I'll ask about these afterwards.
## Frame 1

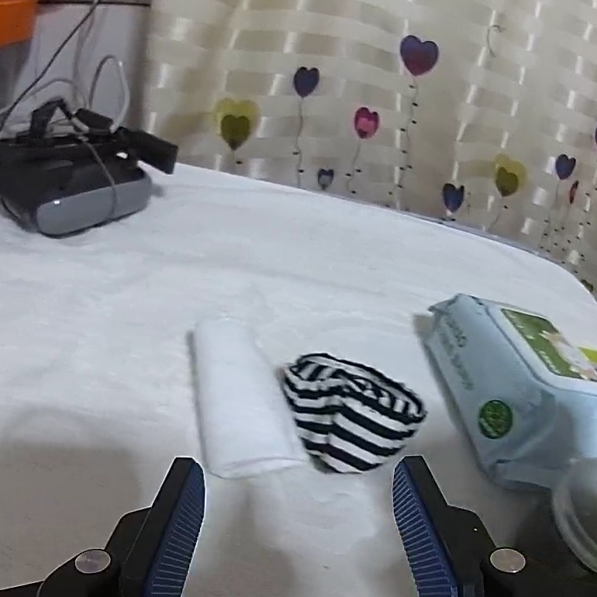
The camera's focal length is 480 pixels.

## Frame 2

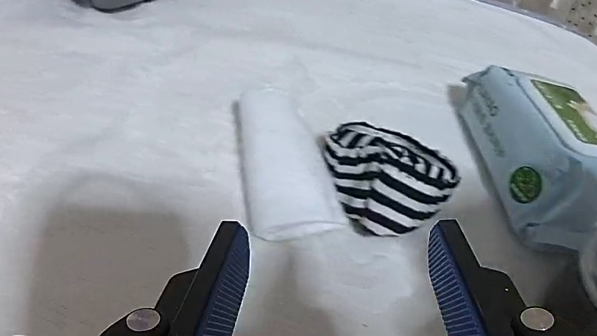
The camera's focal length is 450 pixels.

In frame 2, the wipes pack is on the right.
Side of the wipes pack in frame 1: right.
